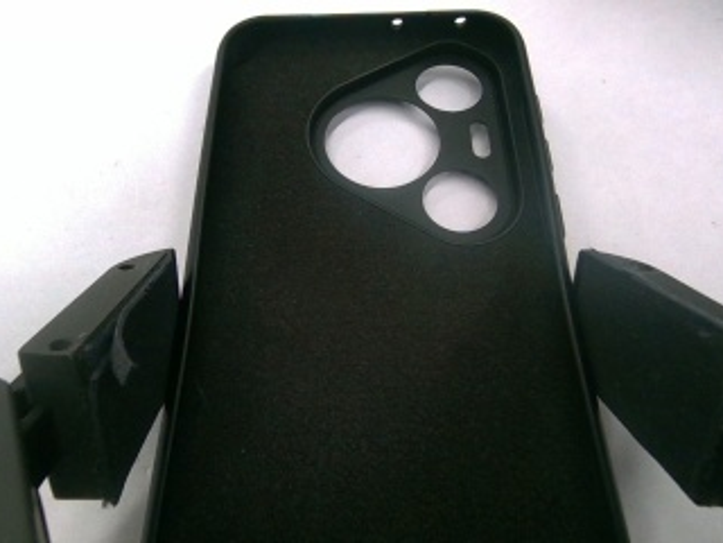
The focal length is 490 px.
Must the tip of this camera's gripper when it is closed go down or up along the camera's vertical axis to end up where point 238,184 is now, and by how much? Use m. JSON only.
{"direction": "up", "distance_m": 0.021}

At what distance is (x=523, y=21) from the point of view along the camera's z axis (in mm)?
153

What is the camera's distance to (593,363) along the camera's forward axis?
0.294 ft

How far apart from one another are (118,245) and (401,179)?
68 millimetres

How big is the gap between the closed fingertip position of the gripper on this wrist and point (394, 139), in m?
0.040

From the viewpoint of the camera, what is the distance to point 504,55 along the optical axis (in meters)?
0.123

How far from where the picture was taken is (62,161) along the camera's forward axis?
121 millimetres

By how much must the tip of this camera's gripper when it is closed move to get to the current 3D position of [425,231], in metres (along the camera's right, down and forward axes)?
(0.012, -0.010, -0.007)

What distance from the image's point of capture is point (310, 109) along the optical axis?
0.393ft

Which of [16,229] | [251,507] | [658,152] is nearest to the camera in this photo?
[251,507]

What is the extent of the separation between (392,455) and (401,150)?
7.5 cm

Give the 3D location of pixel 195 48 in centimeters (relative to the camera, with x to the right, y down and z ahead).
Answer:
(-4.9, -6.6, 14.2)

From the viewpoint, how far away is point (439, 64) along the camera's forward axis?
12.9cm

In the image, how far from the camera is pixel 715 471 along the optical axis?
0.211ft

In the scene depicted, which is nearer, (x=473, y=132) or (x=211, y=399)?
(x=211, y=399)

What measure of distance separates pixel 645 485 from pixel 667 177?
7.7cm

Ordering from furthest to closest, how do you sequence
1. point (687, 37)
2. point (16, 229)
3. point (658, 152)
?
point (687, 37)
point (658, 152)
point (16, 229)

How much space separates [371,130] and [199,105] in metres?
0.048

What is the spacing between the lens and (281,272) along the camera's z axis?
0.099 meters

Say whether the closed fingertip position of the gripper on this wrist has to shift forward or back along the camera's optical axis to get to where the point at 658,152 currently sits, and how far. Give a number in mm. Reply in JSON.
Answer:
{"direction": "forward", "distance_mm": 19}

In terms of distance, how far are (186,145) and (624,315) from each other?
105 mm

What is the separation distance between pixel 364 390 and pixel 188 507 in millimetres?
35

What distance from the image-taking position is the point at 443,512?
0.081 meters

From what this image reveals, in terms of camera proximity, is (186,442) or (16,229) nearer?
(186,442)

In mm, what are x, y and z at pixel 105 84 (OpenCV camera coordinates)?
(-73, -53, 134)

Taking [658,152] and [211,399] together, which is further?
[658,152]

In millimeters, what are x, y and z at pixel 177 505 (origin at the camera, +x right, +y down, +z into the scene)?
(-30, 39, 78)
